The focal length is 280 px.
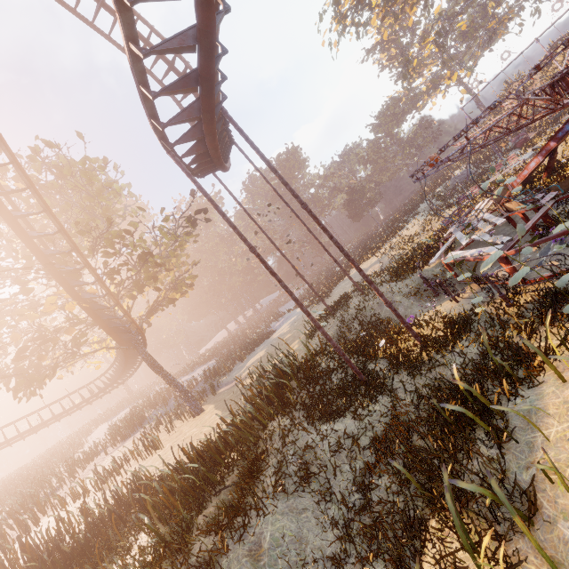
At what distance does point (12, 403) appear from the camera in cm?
6594

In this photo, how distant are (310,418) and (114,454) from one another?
62.8 feet

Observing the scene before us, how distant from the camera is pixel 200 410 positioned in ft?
60.7

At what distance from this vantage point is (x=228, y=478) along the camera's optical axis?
8445mm

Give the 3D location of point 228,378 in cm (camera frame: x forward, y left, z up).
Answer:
(2489, 494, -821)

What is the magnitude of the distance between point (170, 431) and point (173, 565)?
13895 mm

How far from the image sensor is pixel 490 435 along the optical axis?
15.6ft

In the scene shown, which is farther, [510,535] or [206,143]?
[206,143]

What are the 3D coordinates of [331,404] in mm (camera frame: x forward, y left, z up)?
(8062, -1323, -3389)

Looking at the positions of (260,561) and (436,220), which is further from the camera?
(436,220)

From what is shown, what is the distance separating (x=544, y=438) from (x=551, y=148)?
1150 cm

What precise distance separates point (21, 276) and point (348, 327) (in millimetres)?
16733

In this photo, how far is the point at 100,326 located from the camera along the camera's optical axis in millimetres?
15672

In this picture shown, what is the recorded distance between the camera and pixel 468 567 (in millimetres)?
3820

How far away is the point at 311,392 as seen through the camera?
30.0 ft

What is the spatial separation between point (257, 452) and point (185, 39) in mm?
9345

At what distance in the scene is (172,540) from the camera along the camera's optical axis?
598 cm

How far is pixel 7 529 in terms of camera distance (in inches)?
659

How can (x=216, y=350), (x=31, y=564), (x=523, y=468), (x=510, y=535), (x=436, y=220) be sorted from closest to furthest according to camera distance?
(x=510, y=535), (x=523, y=468), (x=31, y=564), (x=436, y=220), (x=216, y=350)

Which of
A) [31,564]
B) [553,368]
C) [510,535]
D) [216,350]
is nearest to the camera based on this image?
[510,535]

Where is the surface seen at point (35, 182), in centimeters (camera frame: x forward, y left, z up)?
(1486, 1303, 532)

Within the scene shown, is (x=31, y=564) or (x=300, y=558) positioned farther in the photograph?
(x=31, y=564)

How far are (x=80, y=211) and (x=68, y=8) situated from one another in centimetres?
1043
